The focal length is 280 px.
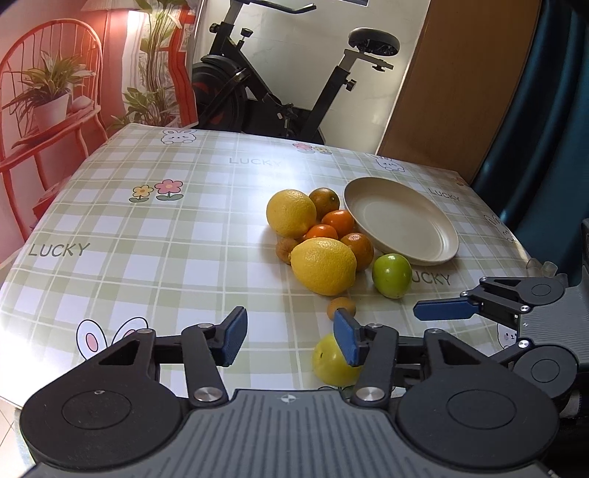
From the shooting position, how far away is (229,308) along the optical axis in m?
0.24

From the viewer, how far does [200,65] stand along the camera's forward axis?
40.35 inches

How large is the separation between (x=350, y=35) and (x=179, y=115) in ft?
2.57

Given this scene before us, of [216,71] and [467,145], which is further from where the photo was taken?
[216,71]

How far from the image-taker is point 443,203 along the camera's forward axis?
49.0 centimetres

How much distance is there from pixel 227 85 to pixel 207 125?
24.8 cm

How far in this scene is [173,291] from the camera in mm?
243

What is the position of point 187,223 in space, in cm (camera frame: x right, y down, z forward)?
(-11.9, -3.0, 31.1)

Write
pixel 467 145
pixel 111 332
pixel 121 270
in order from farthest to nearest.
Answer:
pixel 467 145
pixel 121 270
pixel 111 332

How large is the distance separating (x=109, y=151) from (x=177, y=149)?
13.4cm

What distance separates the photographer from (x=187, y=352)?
0.08 meters

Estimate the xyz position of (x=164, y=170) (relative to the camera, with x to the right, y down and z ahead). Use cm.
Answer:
(-19.1, -12.1, 38.3)

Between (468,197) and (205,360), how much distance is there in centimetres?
68.0

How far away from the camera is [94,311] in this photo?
0.20 m

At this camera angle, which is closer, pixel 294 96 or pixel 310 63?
pixel 310 63

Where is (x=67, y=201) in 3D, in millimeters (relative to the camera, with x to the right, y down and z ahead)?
(-312, -66, 292)

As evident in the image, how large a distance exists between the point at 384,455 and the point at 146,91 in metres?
1.20

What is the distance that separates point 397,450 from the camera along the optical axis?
0.04 metres

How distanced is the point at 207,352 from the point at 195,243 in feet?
0.74

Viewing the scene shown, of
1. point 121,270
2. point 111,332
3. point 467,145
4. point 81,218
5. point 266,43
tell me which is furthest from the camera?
point 266,43

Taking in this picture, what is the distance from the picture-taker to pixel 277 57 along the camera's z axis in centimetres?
117.1

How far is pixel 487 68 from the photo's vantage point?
0.47m

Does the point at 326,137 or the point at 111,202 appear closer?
the point at 111,202
